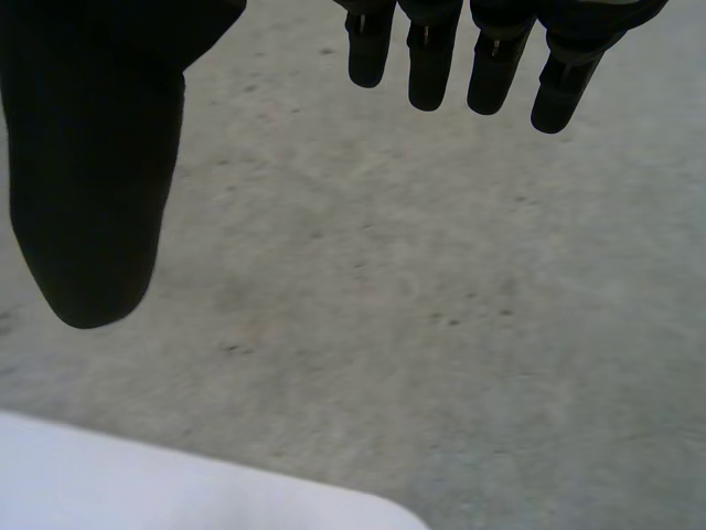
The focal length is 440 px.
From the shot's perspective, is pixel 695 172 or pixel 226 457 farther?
pixel 695 172

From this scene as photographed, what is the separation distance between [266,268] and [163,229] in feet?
0.35

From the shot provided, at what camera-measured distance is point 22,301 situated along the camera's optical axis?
1.280 feet

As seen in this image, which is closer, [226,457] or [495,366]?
[226,457]

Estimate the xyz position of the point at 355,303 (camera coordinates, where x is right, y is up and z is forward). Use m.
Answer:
(0.007, -0.046, 0.480)

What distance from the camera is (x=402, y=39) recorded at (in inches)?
19.85

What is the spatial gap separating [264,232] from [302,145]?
10.3 cm

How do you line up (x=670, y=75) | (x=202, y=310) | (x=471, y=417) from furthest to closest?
(x=670, y=75) → (x=471, y=417) → (x=202, y=310)

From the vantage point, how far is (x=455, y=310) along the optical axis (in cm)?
51.5

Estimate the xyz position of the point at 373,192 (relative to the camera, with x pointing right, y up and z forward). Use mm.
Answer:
(27, 77, 489)

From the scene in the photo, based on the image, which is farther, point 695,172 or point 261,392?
point 695,172

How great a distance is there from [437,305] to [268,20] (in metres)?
0.36

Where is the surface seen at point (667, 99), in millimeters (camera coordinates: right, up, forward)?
(458, 232, 618)

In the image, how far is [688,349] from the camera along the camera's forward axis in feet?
2.04

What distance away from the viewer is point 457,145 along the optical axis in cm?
52.2

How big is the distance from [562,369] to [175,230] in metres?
0.49

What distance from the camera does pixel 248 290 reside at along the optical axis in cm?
44.8

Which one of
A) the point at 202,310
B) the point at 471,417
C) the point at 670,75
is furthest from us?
the point at 670,75

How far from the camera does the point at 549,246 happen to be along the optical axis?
55.6 centimetres

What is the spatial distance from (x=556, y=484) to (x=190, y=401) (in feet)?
1.52

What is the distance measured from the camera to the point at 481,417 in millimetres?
522

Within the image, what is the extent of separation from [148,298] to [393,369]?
269 mm

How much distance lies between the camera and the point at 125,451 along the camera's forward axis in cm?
39.3
